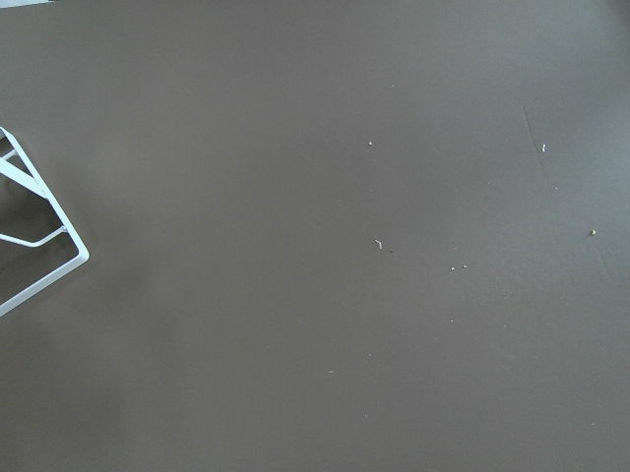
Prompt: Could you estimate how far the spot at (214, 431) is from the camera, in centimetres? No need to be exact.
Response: Roughly 33 centimetres.

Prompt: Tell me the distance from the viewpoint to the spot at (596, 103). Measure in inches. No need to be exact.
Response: Its depth is about 16 inches.

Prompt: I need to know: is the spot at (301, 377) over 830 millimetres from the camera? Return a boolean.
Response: False

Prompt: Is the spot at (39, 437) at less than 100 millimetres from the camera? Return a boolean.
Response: False

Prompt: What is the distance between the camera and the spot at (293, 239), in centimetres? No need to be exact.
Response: I'd say 36 centimetres.

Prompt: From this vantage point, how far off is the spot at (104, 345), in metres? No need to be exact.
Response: It's 0.34 metres away.

